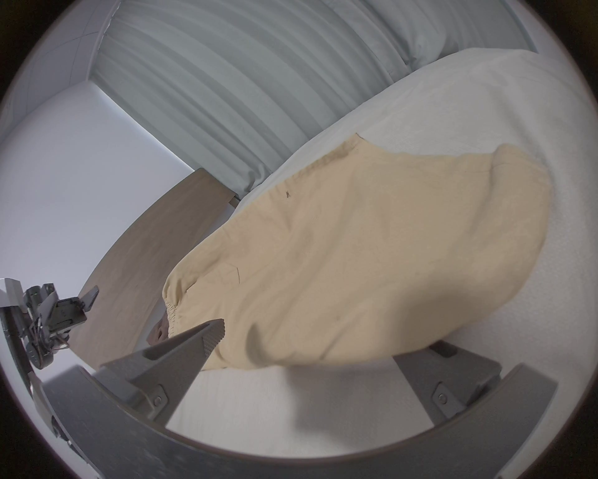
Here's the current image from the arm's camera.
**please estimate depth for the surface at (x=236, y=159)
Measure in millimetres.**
1082 millimetres

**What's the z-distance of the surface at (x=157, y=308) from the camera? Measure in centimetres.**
64.1 centimetres

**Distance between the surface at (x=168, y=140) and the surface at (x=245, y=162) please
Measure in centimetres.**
70.0 centimetres

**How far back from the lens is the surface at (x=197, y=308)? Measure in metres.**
0.234 metres

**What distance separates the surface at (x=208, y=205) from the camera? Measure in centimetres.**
110.1 centimetres

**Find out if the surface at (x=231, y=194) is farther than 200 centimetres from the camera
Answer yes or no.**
no

